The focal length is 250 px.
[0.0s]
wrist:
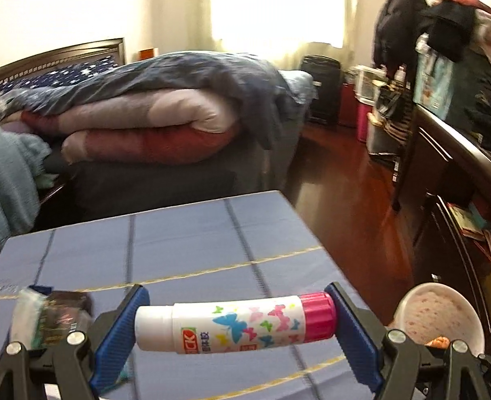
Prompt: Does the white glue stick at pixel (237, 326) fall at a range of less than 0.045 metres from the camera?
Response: no

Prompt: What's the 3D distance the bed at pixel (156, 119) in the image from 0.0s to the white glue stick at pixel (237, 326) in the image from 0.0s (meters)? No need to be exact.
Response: 0.49 metres

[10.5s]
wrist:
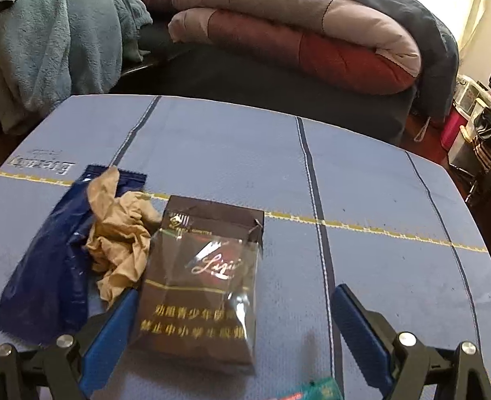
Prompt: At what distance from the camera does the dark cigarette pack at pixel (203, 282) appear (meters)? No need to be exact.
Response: 0.10 metres

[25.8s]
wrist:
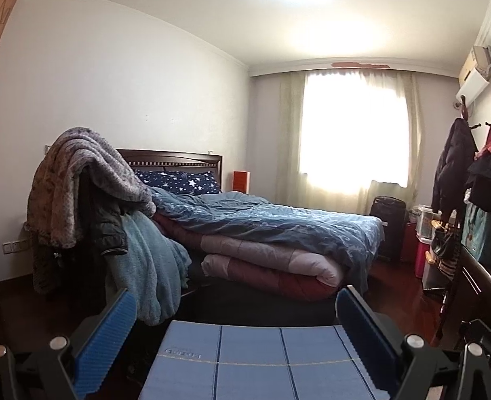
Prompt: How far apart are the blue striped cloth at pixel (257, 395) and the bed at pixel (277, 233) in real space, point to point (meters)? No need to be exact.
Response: 0.57 metres

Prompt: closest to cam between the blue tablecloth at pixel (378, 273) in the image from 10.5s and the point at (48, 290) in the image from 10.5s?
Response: the point at (48, 290) in the image from 10.5s

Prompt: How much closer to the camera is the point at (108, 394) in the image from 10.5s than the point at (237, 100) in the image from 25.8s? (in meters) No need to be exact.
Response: 3.47 metres

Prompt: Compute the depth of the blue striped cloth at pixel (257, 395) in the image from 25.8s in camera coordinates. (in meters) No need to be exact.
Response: 0.38 metres

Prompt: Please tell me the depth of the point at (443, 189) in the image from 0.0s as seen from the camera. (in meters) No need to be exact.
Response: 0.73 metres

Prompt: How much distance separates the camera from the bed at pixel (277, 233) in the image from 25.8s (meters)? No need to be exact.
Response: 0.87 metres

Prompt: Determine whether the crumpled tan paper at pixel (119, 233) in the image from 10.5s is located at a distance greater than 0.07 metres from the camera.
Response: yes

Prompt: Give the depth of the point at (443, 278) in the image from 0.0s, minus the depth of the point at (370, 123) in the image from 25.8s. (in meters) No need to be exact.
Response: -2.28 metres

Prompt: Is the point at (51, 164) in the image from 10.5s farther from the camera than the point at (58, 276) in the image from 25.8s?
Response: no

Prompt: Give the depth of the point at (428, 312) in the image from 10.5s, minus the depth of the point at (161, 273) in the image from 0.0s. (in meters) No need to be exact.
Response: -0.16 metres

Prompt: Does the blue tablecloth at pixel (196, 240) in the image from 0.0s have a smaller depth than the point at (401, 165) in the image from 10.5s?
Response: no

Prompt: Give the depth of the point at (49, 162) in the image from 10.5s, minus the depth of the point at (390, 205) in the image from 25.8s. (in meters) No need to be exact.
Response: -2.39 metres

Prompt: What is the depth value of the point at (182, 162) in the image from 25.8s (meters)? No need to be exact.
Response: 2.75 metres

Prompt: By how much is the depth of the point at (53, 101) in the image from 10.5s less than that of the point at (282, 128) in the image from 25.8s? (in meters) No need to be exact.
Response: 3.24 metres

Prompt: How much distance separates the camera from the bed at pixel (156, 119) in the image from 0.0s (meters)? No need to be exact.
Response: 0.48 metres

